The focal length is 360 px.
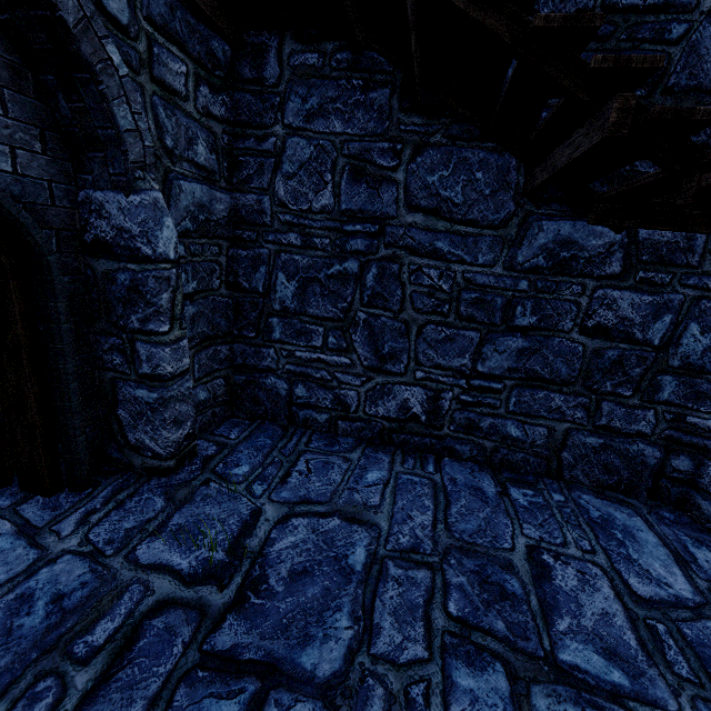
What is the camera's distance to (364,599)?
8.97 ft

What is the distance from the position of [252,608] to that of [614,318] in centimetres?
444

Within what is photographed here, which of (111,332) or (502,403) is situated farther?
(502,403)

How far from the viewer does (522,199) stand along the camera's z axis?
3.80 m

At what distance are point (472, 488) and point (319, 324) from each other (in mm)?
2748

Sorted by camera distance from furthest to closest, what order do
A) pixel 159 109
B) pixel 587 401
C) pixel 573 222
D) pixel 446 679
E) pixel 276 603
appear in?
pixel 587 401 → pixel 573 222 → pixel 159 109 → pixel 276 603 → pixel 446 679

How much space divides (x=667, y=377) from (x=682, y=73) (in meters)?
2.94

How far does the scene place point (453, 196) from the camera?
3.93 meters

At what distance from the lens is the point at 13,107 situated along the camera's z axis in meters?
2.59

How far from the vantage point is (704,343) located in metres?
3.79

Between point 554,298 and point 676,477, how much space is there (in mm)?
2551

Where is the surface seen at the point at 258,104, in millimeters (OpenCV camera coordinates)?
(-1125, -2899, 4113)

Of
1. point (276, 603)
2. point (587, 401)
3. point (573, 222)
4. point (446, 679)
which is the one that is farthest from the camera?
point (587, 401)

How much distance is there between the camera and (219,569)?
286 cm

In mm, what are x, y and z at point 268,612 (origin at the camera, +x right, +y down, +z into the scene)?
(-629, 1855, 2564)

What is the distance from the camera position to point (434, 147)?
12.6 ft

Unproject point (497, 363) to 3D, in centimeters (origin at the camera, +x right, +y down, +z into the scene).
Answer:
(172, 10, 431)

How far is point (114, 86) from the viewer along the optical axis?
2695 millimetres

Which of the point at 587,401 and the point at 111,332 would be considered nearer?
the point at 111,332

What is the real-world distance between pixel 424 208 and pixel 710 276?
9.78ft

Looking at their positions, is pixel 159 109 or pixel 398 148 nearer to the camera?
pixel 159 109

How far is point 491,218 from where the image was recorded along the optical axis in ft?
12.8

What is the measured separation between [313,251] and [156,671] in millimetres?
3998
